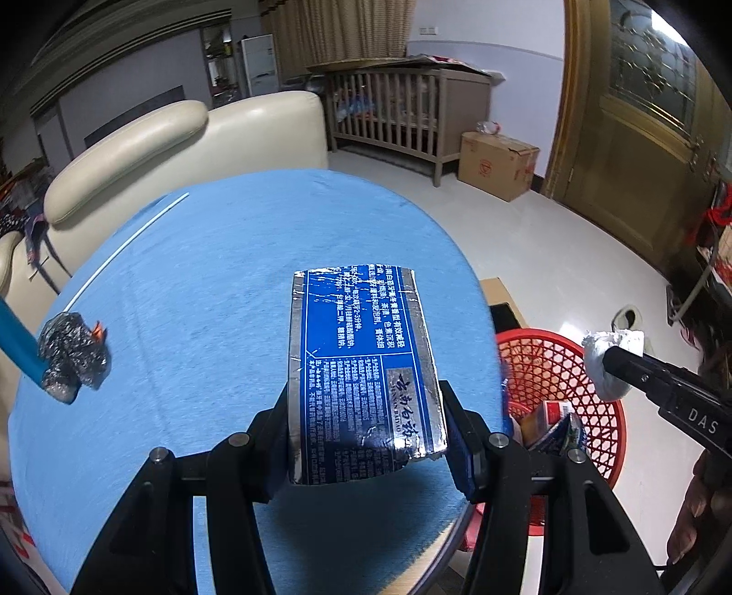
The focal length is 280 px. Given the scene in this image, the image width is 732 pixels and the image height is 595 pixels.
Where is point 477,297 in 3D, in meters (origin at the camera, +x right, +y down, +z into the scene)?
(0.116, -0.017, 0.272)

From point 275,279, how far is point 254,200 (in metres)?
0.25

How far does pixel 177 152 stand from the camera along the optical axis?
1.741 ft

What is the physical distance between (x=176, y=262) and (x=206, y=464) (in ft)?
1.34

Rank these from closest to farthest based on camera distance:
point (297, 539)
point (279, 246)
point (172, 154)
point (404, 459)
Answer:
1. point (404, 459)
2. point (297, 539)
3. point (279, 246)
4. point (172, 154)

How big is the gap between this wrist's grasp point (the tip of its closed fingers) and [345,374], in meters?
0.04

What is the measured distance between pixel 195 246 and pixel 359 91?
2111mm

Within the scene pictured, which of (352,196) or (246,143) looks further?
(246,143)

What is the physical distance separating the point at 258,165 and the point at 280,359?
710 mm

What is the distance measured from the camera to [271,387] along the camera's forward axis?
0.22 m

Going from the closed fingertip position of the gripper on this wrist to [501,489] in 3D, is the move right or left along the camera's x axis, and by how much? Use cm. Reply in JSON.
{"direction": "right", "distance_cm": 3.3}

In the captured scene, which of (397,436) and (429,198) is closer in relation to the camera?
(397,436)

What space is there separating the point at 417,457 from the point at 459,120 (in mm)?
2025

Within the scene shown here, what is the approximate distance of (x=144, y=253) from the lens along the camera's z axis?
1.305 ft

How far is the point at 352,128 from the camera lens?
204.3cm

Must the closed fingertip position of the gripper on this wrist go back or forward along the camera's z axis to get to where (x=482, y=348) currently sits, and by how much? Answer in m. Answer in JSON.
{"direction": "forward", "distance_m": 0.103}

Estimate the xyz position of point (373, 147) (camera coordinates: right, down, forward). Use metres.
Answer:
(0.076, -1.475, 2.175)

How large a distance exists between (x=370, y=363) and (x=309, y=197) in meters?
0.42

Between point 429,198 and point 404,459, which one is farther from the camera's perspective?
point 429,198

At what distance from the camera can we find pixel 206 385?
0.22 m

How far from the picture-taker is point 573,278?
114.2 centimetres

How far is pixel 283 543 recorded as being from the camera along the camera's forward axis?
0.14 m

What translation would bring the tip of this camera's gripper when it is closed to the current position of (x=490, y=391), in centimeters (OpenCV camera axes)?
(10.2, 2.8, 7.6)

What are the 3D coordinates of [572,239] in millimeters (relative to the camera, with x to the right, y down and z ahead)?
(1290, -469, 1357)

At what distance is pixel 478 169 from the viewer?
5.388 feet

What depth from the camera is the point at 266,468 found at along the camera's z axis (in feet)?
0.22

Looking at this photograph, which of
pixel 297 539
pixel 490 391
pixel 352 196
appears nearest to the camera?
pixel 297 539
